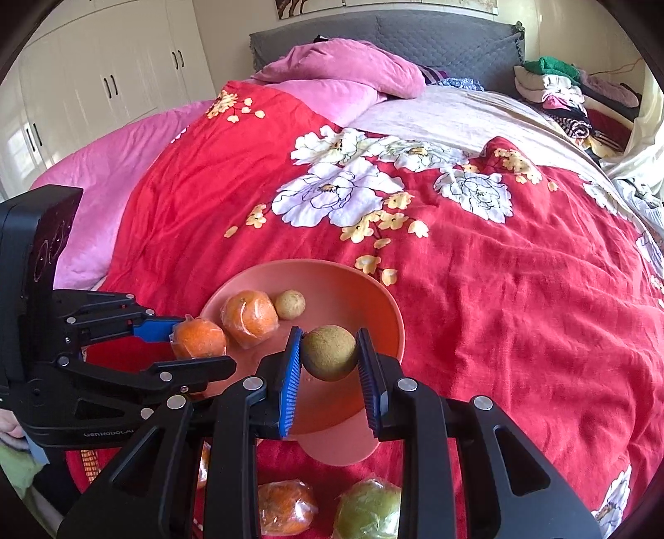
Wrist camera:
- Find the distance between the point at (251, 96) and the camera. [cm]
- Approximately 35.7 cm
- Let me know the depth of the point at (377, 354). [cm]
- Approximately 9.8 cm
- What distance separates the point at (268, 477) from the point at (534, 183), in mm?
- Approximately 420 mm
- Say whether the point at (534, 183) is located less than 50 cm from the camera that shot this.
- Yes
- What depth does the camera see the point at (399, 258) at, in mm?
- Approximately 206 mm
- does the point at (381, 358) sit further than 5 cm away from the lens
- Yes
